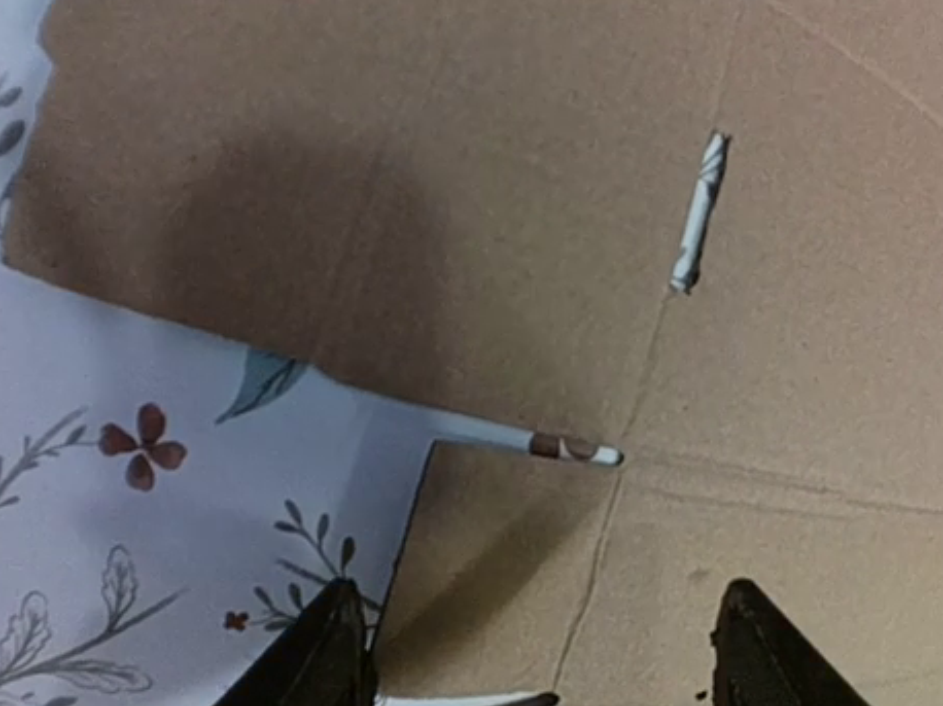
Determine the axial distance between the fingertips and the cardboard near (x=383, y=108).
The cardboard near (x=383, y=108) is 0.039 m ahead.
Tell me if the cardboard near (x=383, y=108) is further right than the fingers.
no
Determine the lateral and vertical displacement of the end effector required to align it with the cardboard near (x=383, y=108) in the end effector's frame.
The gripper should go 0.024 m to the left and 0.064 m up.
